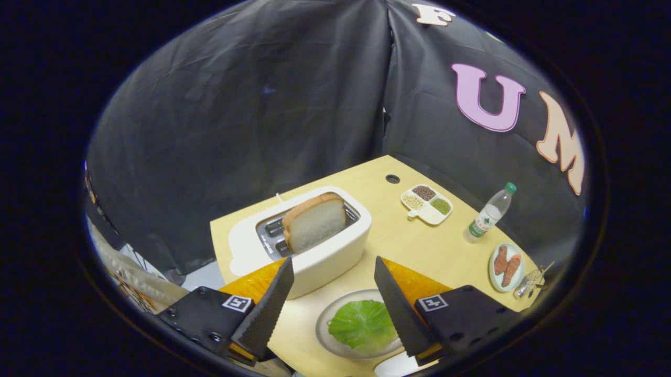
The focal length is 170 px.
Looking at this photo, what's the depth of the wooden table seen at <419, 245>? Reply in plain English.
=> I'd estimate 38.8 cm.
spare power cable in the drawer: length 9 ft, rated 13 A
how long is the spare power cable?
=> 9 ft
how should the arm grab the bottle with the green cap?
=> Grip the body gently, keep it upright
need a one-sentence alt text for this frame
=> An open gripper reaches over a light wood table set with food items against a black curtain backdrop.
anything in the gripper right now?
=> No, the jaws are open and empty
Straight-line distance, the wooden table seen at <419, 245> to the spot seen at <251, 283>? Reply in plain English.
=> Looks like 40.6 cm.
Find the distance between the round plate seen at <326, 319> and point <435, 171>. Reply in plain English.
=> I'd say 74.5 cm.
